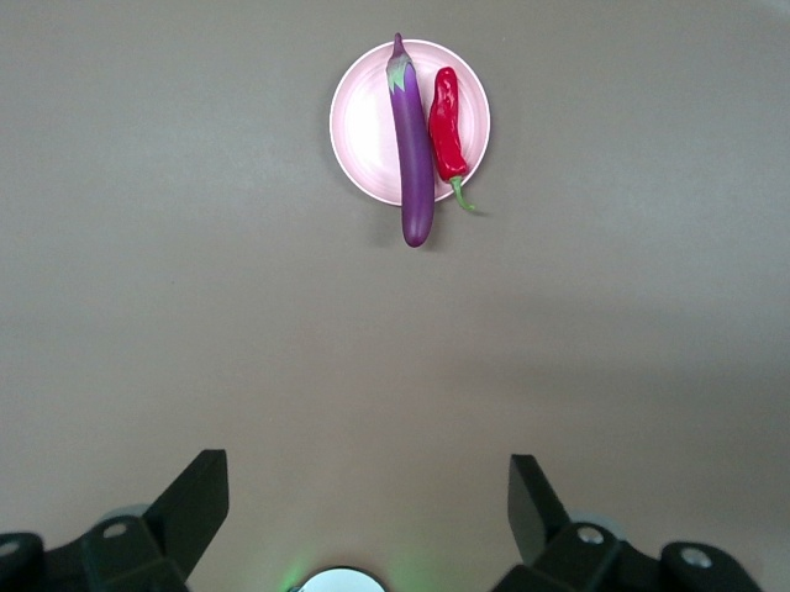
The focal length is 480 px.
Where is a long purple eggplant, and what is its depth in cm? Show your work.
Pixel: (415, 154)
Edge pixels: (401, 37), (422, 243)
Apparent size = √((422 − 401)² + (243 − 37)²) = 207 px
True size ≈ 25.2 cm
Distance from the camera = focal length × true size / apparent size = 480 × 25.2 / 207 = 58.4 cm
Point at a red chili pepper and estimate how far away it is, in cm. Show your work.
Pixel: (442, 120)
Edge pixels: (438, 70), (455, 196)
Apparent size = √((455 − 438)² + (196 − 70)²) = 127 px
True size ≈ 15.0 cm
Distance from the camera = focal length × true size / apparent size = 480 × 15.0 / 127 = 56.7 cm
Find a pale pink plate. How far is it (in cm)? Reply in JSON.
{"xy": [361, 114], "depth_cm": 60.7}
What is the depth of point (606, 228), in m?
0.630
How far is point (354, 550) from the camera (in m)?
0.713
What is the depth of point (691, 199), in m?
0.622
